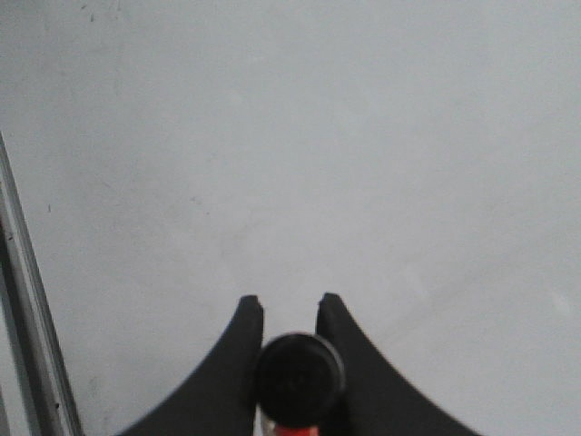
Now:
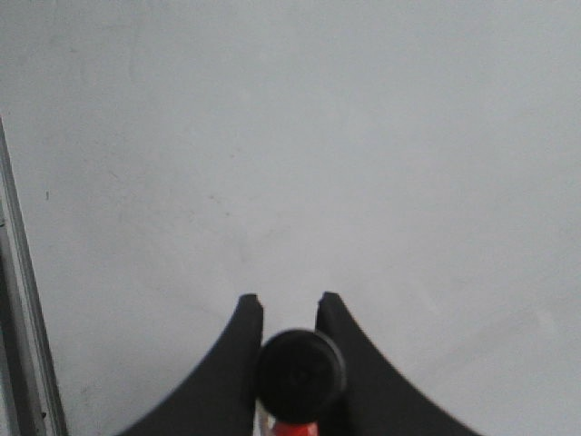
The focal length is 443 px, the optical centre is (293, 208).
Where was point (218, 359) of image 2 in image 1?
on the gripper
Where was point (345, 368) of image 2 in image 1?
on the gripper
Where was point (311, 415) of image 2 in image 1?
on the gripper
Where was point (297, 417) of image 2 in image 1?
on the gripper
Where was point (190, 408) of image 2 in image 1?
on the gripper
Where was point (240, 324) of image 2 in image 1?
on the gripper
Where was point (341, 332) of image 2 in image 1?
on the gripper
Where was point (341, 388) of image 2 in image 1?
on the gripper
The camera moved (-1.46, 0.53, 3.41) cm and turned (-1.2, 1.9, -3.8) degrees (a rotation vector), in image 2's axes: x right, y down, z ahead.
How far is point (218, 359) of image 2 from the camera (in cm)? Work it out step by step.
Same point in image 1: it moves with the camera, so can't triangulate
Depth by eye ≈ 8.2 cm
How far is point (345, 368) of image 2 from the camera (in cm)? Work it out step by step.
Same point in image 1: it moves with the camera, so can't triangulate
Depth by eye ≈ 7.9 cm
